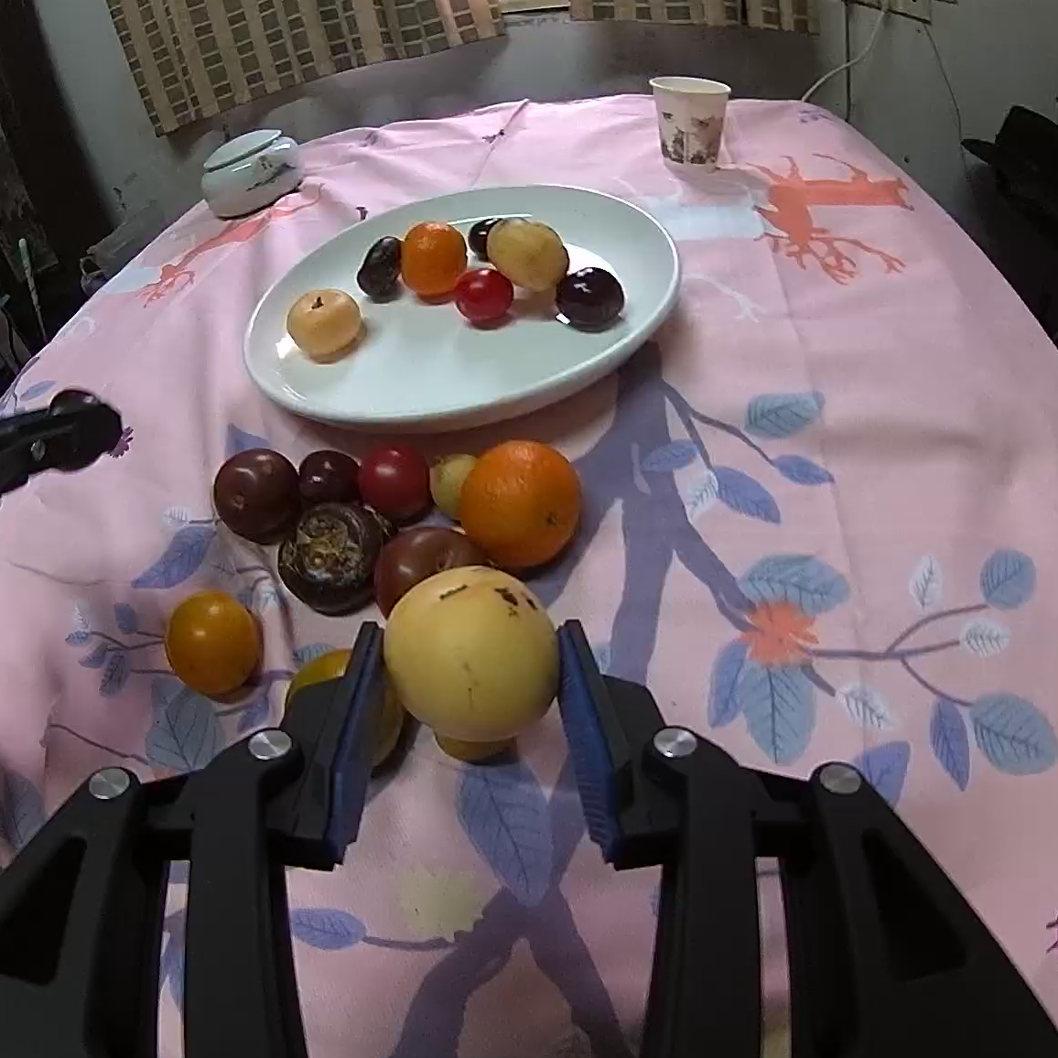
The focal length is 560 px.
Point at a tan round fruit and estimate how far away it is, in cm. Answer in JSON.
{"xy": [469, 639], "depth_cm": 10.5}
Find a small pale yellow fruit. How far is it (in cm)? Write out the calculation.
Location: (448, 469)
Edge pixels: (438, 507), (456, 454)
Apparent span = √((456 - 438)² + (507 - 454)²) = 56 px
Actual span ≈ 2.2 cm
Distance = focal length × actual span / apparent span = 560 × 2.2 / 56 = 22.0 cm
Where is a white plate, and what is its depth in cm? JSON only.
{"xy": [424, 370], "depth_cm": 29.4}
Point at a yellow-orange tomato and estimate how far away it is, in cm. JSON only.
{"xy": [215, 639], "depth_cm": 18.5}
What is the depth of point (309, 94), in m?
1.050
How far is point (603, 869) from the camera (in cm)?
13.7
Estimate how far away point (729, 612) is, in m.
0.180
